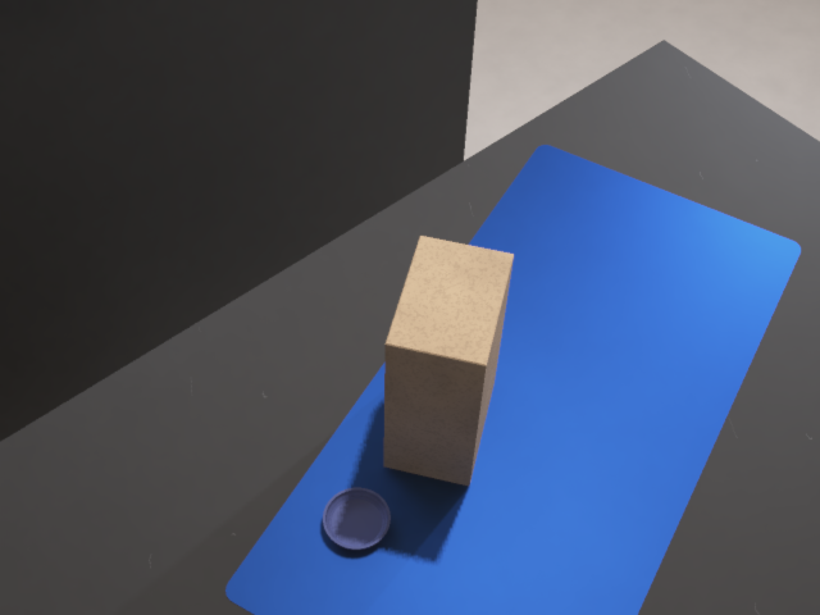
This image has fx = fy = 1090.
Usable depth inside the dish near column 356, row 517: 7 mm
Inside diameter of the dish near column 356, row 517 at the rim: 47 mm
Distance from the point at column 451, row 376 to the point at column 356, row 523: 160 mm
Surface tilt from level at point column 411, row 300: 0 deg
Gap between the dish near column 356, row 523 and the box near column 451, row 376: 27 mm
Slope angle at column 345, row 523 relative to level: 0 deg
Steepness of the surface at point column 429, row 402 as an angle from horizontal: 90 deg
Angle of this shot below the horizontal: 52 deg
